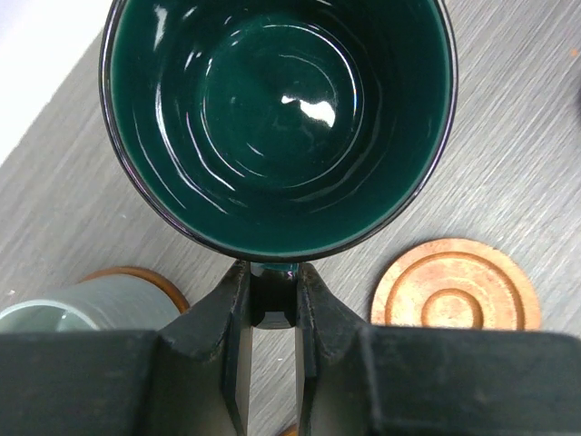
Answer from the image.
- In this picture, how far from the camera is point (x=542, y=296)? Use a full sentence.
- The z-distance from the camera to point (x=542, y=296) is 0.270 meters.
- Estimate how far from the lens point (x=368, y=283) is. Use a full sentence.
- The camera's distance to point (x=368, y=283) comes out to 0.278 meters.
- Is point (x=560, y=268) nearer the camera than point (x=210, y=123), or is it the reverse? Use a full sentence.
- Out of point (x=560, y=268) and point (x=210, y=123), closest to the camera is point (x=210, y=123).
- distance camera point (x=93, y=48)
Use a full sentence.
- Point (x=93, y=48) appears at a camera distance of 0.299 meters.
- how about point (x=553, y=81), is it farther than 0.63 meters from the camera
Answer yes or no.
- No.
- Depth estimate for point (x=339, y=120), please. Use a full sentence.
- Judging by eye, point (x=339, y=120) is 0.138 meters from the camera.
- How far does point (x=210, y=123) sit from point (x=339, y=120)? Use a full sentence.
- The segment joining point (x=339, y=120) and point (x=210, y=123) has a length of 0.045 meters.
